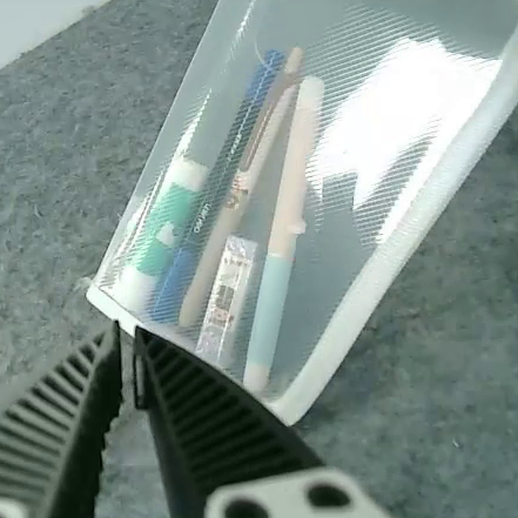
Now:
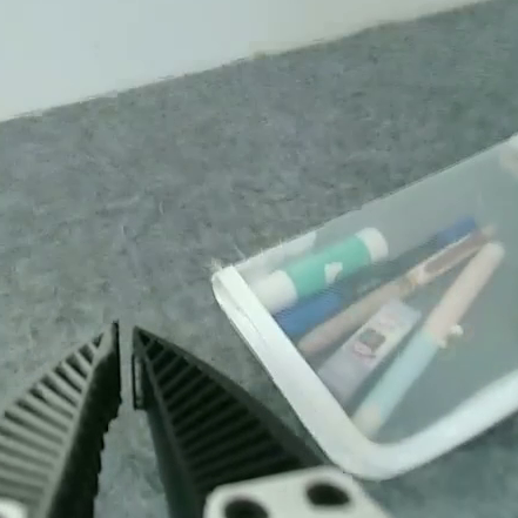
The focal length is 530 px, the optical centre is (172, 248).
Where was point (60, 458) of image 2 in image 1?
on the gripper
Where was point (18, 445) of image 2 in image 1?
on the gripper
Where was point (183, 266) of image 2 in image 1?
[73, 265]
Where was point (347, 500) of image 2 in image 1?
on the gripper
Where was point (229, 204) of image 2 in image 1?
[100, 187]
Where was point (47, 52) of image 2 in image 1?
out of view
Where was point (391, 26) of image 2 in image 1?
out of view
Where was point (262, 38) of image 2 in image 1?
out of view
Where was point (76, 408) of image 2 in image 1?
on the gripper
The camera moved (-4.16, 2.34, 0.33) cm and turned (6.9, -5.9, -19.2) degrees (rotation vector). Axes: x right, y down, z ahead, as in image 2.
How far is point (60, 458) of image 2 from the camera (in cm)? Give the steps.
Match in image 1: it moves with the camera, so can't triangulate
Depth ~ 8.4 cm
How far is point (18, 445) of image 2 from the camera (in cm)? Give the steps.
Match in image 1: it moves with the camera, so can't triangulate
Depth ~ 8.7 cm
